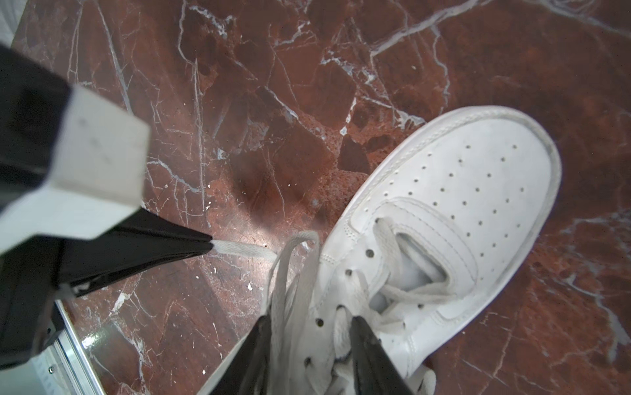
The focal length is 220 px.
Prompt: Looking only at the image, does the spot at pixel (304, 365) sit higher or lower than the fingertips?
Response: lower

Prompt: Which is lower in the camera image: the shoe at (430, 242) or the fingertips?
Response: the fingertips

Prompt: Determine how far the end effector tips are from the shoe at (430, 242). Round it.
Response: 6 cm

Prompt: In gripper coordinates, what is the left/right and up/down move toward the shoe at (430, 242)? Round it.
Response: 6 cm to the right / 3 cm up

